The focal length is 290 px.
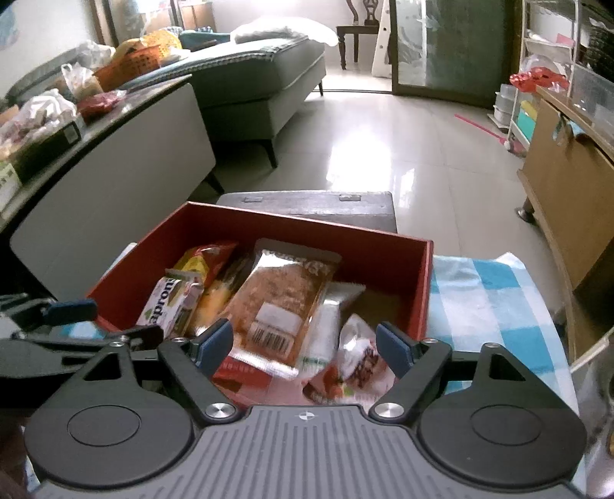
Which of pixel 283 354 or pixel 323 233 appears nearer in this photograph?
pixel 283 354

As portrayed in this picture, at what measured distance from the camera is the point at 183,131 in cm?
62.2

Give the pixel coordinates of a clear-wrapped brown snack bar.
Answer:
(276,295)

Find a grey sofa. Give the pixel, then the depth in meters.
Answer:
(264, 76), 0.667 meters

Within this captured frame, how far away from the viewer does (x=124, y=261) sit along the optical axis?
0.249 m

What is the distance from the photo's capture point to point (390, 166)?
35.10 inches

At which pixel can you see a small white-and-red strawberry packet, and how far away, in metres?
(357, 364), 0.206 metres

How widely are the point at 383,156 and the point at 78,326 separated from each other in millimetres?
981

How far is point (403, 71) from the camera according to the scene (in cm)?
133.2

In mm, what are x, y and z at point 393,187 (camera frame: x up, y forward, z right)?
(219, 810, 260)

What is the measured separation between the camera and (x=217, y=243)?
1.036ft

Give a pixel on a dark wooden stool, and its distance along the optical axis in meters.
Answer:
[314,207], 0.400 meters

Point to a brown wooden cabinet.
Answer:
(568, 199)

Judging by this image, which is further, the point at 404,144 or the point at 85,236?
the point at 404,144

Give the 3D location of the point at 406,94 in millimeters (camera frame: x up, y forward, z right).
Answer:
(970, 1394, 579)

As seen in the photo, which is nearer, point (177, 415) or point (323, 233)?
point (177, 415)

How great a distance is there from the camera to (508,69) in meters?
1.057

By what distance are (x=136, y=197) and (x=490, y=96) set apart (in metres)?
1.822

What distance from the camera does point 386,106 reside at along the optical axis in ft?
4.202

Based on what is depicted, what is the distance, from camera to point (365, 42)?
2.004 metres

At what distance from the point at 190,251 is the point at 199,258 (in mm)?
36

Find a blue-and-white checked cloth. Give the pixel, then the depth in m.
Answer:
(495,299), 0.256 m

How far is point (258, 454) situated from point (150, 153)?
2.143 ft
